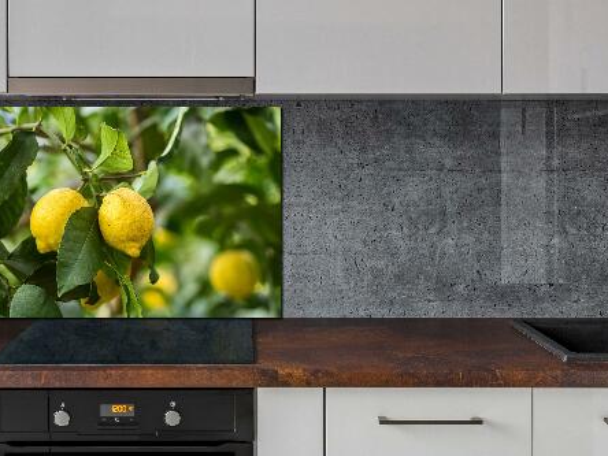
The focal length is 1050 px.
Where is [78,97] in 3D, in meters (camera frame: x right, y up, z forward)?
(-0.49, 0.29, 2.28)

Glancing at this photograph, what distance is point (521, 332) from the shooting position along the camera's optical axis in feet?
7.69

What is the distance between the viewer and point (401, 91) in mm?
2199

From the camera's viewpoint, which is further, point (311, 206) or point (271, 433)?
point (311, 206)

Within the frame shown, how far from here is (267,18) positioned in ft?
7.15

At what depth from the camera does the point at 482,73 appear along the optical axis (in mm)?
2205

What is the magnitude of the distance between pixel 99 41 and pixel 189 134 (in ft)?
1.39

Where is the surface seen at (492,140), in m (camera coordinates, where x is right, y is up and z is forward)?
(0.46, 0.21, 2.58)

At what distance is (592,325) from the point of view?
2.50 metres

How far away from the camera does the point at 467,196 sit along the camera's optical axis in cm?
259

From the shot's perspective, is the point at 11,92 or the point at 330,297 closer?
the point at 11,92

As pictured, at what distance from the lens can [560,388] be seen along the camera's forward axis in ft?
6.32

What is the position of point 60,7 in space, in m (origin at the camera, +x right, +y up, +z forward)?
(-0.50, 0.46, 2.15)

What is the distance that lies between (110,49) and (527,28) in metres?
0.87

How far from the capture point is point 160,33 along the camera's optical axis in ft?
7.11

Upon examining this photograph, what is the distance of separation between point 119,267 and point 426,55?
35.3 inches

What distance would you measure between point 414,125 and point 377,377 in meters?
0.86

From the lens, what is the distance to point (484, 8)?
86.7 inches

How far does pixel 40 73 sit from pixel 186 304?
69cm

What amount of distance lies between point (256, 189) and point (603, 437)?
1.01 m

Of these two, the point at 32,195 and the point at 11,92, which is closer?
the point at 11,92
